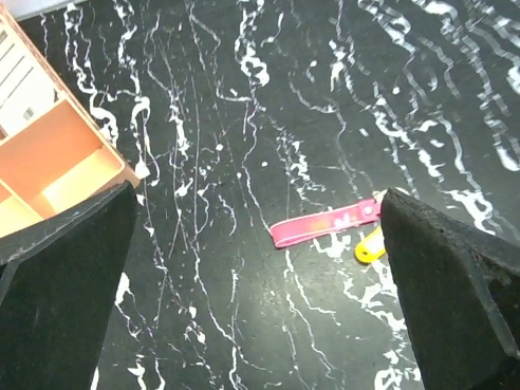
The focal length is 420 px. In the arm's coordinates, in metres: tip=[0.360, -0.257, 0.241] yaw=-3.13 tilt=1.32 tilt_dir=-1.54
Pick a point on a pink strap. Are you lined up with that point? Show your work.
Pink strap: pixel (288, 233)
Going straight down, the gripper lands at: (277, 282)
Gap right in the image ≈ 0.009 m
Gap up in the image ≈ 0.041 m
Image right, in the arm's axes = (cos(yaw), sin(yaw)) = (cos(-3.13), sin(-3.13)) = (-1.000, -0.012)
Image up, in the arm's axes = (-sin(yaw), cos(yaw)) = (0.012, -1.000)
Move = gap right × image right + gap up × image up = 0.009 × (-1.000, -0.012) + 0.041 × (0.012, -1.000) = (-0.009, -0.041) m
Target = tip + move = (0.360, -0.257) + (-0.009, -0.041) = (0.351, -0.298) m
Distance to move = √((-0.009)² + (-0.041)²) = 0.042 m
Lined up (within 0.02 m)? 0.042 ≥ 0.02, so no
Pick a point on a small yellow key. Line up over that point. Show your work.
Small yellow key: pixel (370, 248)
Going straight down, the gripper lands at: (277, 282)
Gap right in the image ≈ 0.080 m
Gap up in the image ≈ 0.026 m
Image right, in the arm's axes = (cos(yaw), sin(yaw)) = (cos(-3.13), sin(-3.13)) = (-1.000, -0.012)
Image up, in the arm's axes = (-sin(yaw), cos(yaw)) = (0.012, -1.000)
Move = gap right × image right + gap up × image up = 0.080 × (-1.000, -0.012) + 0.026 × (0.012, -1.000) = (-0.080, -0.027) m
Target = tip + move = (0.360, -0.257) + (-0.080, -0.027) = (0.280, -0.284) m
Distance to move = √((-0.080)² + (-0.027)²) = 0.084 m
Lined up already (within 0.02 m)? 0.084 ≥ 0.02, so no
